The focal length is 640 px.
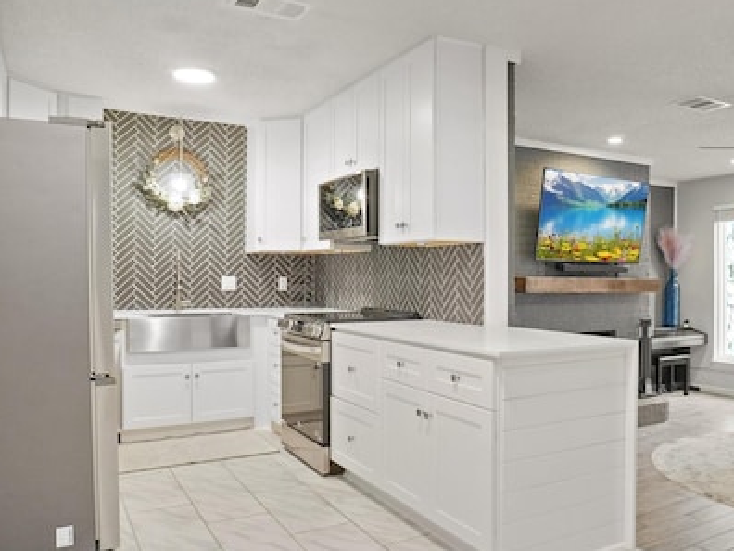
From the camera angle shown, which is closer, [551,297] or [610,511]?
[610,511]

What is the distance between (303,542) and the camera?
280 centimetres

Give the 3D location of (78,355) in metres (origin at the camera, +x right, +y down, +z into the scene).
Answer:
(-1.13, 0.32, 2.62)

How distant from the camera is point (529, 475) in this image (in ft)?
7.79

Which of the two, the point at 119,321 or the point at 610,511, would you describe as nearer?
the point at 610,511

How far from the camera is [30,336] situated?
2562 mm

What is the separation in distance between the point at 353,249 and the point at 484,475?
108 inches

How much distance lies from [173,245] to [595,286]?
374 centimetres

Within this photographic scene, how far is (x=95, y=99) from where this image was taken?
4715 millimetres

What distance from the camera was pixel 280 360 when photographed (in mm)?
4522

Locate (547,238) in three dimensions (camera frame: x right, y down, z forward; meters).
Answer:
(1.65, -0.34, 5.67)

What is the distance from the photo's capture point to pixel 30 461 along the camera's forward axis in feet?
8.36

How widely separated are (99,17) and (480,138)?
200cm

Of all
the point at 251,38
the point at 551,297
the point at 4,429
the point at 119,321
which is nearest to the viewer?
the point at 4,429

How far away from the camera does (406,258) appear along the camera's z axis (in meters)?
4.39

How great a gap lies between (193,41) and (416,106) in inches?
48.8

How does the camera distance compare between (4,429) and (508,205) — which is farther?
(508,205)

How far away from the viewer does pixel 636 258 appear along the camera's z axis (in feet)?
20.4

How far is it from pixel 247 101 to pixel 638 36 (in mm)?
2726

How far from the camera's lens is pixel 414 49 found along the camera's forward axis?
349 centimetres

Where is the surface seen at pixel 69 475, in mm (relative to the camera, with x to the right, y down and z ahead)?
(-1160, 790, 2598)

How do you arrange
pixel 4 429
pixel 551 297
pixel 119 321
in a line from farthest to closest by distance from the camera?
pixel 551 297
pixel 119 321
pixel 4 429

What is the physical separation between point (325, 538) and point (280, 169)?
3.17 m
